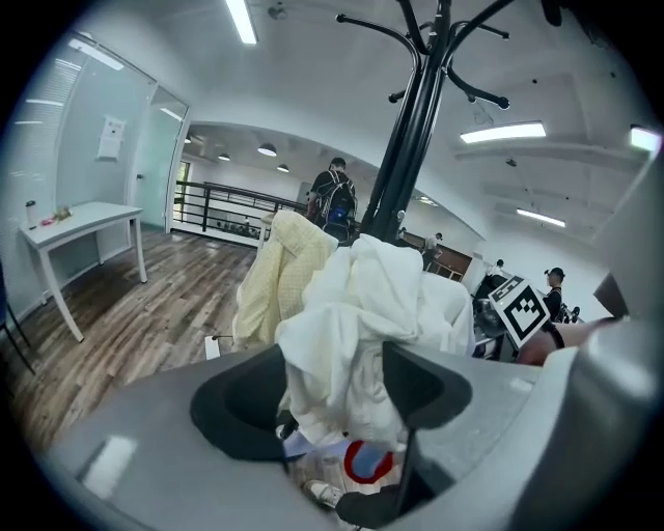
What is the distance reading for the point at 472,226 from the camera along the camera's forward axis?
10.554 feet

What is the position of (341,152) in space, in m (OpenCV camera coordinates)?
(0.144, -1.939, 2.281)

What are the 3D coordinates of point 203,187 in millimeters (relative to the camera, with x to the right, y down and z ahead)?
(-2238, -1391, 2053)

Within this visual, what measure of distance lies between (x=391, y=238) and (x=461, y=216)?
14.197 ft

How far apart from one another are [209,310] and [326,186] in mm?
1550

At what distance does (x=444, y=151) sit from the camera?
2.384 m

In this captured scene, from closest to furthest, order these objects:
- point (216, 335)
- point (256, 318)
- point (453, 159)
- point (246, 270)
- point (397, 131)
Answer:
point (397, 131), point (256, 318), point (216, 335), point (246, 270), point (453, 159)

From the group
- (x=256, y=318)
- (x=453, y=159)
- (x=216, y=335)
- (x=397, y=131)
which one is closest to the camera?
(x=397, y=131)

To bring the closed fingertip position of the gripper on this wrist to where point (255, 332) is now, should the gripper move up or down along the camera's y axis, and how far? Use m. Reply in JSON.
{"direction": "down", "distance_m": 0.050}

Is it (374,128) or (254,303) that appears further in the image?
(374,128)

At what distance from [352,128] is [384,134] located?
1.954 ft

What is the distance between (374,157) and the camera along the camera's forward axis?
233.2 centimetres

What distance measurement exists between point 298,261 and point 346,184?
4.604 feet

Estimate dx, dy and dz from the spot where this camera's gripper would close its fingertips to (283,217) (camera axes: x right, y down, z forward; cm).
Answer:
(-8.0, -12.6, 10.3)

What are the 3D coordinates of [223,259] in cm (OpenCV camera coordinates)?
(-155.8, -10.8, 194.3)

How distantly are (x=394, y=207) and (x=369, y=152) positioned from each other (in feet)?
9.510

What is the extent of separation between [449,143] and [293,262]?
3.951 metres

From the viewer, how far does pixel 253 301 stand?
223 mm

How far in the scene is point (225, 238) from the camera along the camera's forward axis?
247.2cm

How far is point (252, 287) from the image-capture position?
23.0 centimetres

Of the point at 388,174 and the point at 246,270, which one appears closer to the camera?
the point at 388,174

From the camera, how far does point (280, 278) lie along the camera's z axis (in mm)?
230

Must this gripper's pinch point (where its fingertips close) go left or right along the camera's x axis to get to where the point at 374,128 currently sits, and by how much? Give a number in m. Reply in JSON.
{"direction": "right", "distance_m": 0.698}

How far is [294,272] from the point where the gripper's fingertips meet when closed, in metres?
0.141

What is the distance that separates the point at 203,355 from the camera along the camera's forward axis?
783mm

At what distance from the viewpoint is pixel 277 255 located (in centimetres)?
22.5

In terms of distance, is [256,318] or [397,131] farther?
[256,318]
